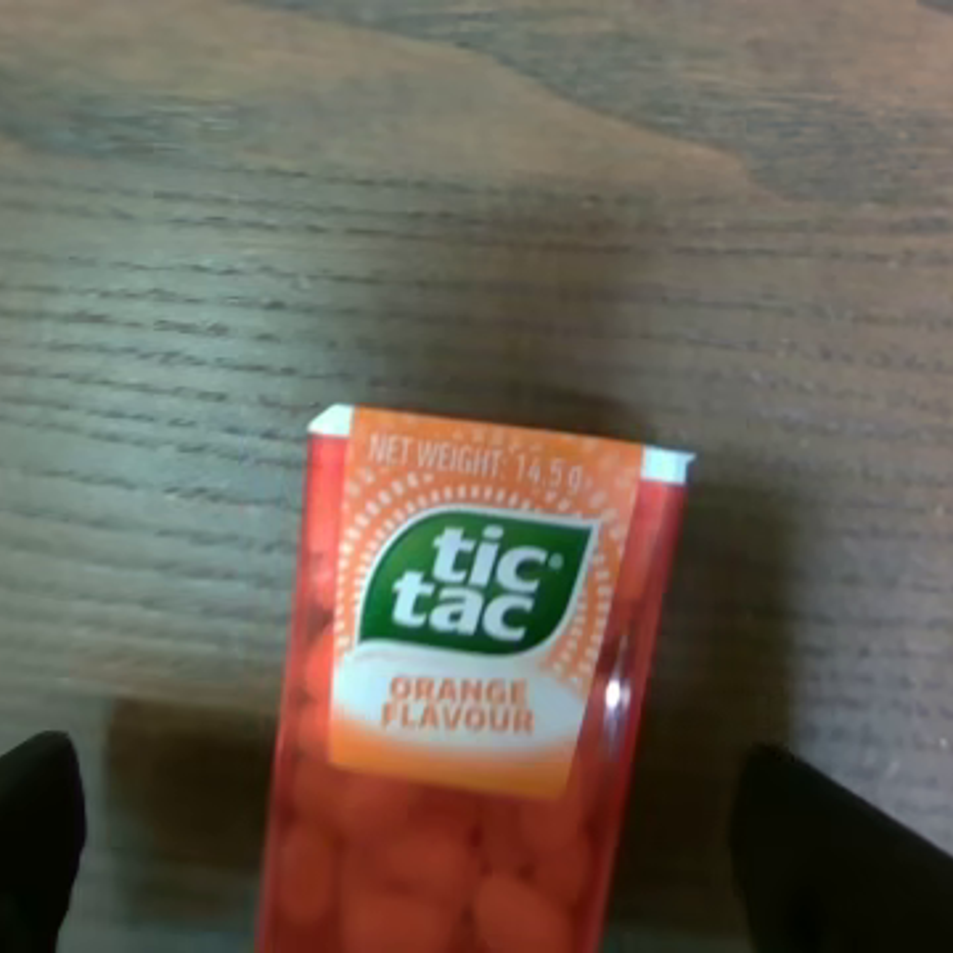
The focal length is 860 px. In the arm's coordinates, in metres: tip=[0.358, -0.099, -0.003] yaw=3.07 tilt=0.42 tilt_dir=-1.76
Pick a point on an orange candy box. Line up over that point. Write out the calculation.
Orange candy box: at (475, 663)
Going straight down, the gripper lands at: (391, 796)
Error right in the image ≈ 0.008 m
Error up in the image ≈ 0.019 m
Image right, in the arm's axes = (cos(yaw), sin(yaw)) = (cos(3.07), sin(3.07)) = (-0.997, 0.072)
Image up, in the arm's axes = (-sin(yaw), cos(yaw)) = (-0.072, -0.997)
Move = error right × image right + error up × image up = 0.008 × (-0.997, 0.072) + 0.019 × (-0.072, -0.997) = (-0.009, -0.018) m
Target = tip + move = (0.358, -0.099) + (-0.009, -0.018) = (0.349, -0.117) m
Distance to move = √((-0.009)² + (-0.018)²) = 0.02012 m
Lined up before moving (within 0.02 m)? 0.02012 ≥ 0.02, so no
